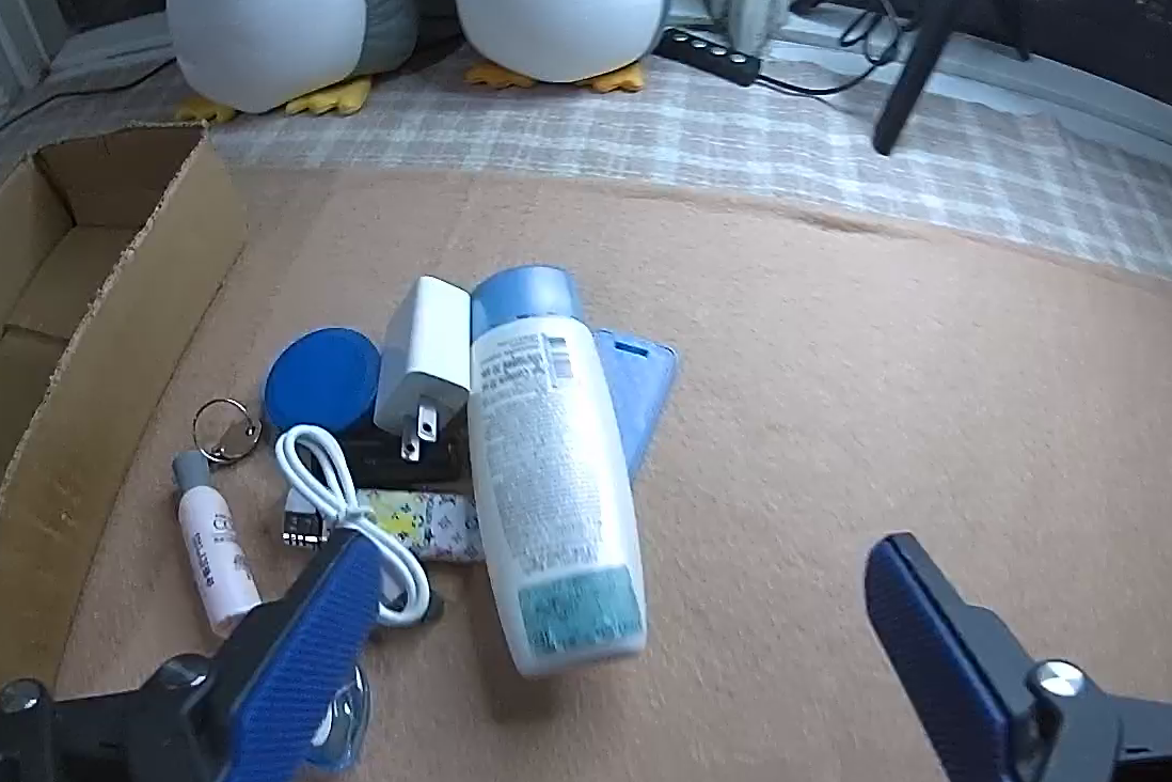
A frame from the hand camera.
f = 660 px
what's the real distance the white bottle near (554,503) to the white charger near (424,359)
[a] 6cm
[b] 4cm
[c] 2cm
a
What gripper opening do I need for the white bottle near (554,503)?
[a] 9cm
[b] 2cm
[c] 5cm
c
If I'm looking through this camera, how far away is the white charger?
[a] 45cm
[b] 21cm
b
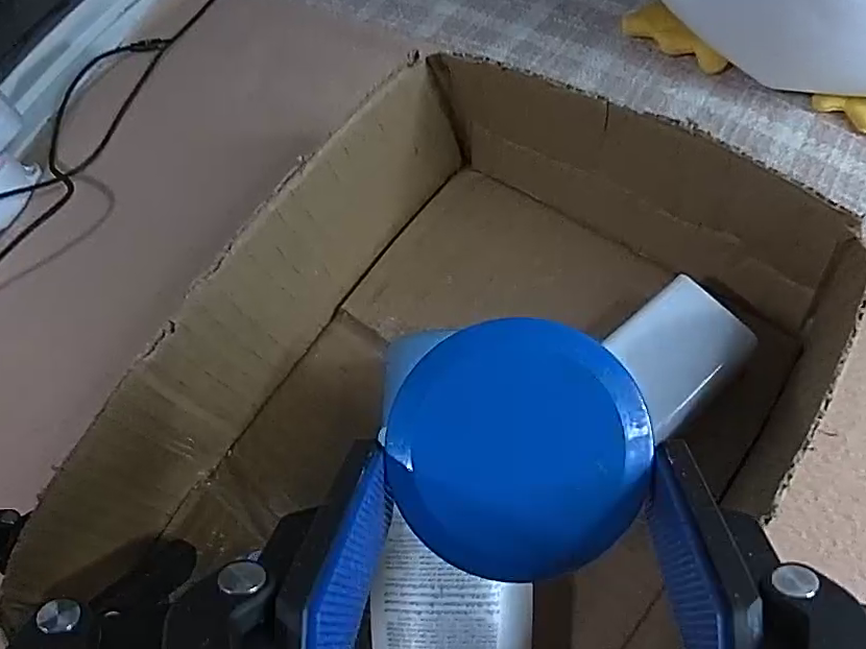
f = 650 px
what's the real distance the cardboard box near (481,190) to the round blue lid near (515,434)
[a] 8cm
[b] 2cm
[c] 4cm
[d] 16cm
d
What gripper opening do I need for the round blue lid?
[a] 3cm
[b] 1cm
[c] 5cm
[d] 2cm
c
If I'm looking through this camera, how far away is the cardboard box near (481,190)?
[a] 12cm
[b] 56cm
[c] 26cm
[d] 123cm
c
